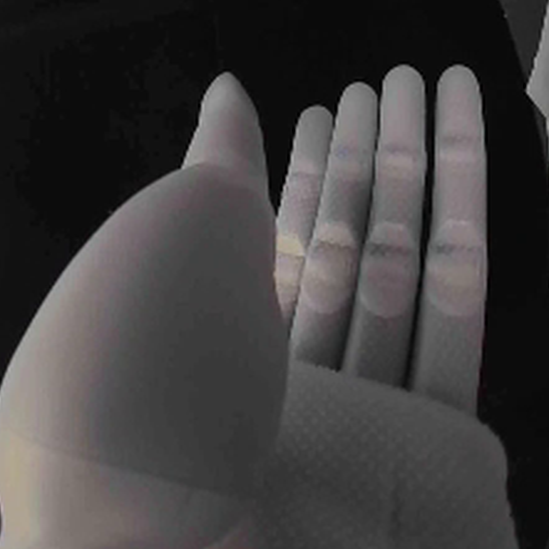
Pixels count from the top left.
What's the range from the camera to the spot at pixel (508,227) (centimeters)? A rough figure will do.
51 centimeters
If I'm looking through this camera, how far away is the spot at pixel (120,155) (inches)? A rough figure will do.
24 inches
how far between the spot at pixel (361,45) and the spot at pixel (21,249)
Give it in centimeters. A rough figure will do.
81 centimeters
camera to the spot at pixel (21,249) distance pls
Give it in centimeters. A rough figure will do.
64 centimeters
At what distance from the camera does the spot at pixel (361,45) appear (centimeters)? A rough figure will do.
54 centimeters
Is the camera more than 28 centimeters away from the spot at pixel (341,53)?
yes
